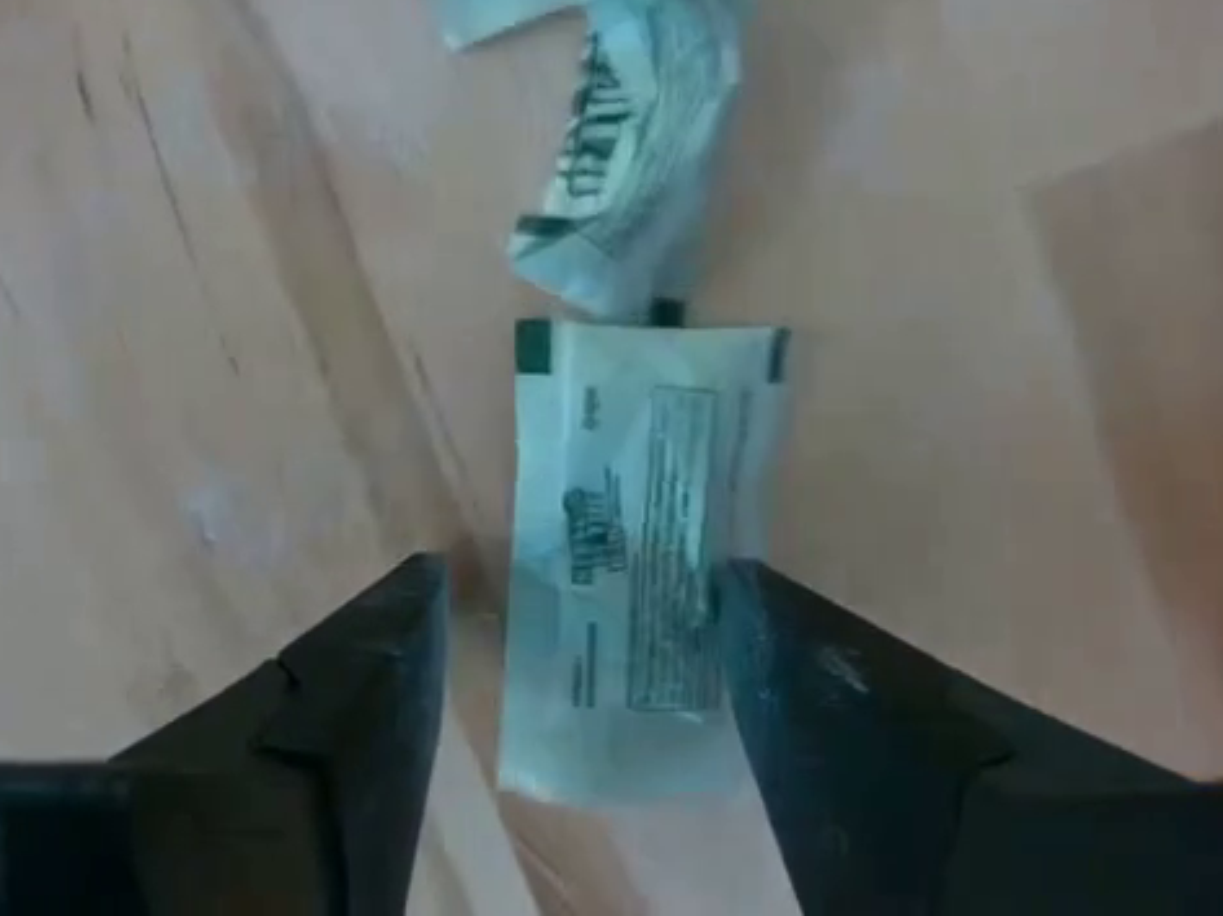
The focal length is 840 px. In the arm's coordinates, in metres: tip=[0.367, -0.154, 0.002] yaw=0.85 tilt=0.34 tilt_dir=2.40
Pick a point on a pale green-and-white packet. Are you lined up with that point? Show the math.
Pale green-and-white packet: at (650, 407)
Where the gripper would land: (597, 604)
Error right in the picture ~ 0.006 m
Error up in the picture ~ 0.025 m
Picture right, in the arm's axes = (cos(yaw), sin(yaw)) = (cos(0.85), sin(0.85)) = (0.660, 0.751)
Picture up, in the arm's axes = (-sin(yaw), cos(yaw)) = (-0.751, 0.660)
Move = error right * picture right + error up * picture up = 0.006 * (0.660, 0.751) + 0.025 * (-0.751, 0.660) = (-0.015, 0.021) m
Target = tip + move = (0.367, -0.154) + (-0.015, 0.021) = (0.352, -0.133) m
Length of the move = sqrt((-0.015)**2 + 0.021**2) = 0.026 m
Lined up (within 0.02 m)? 0.026 >= 0.02, so no
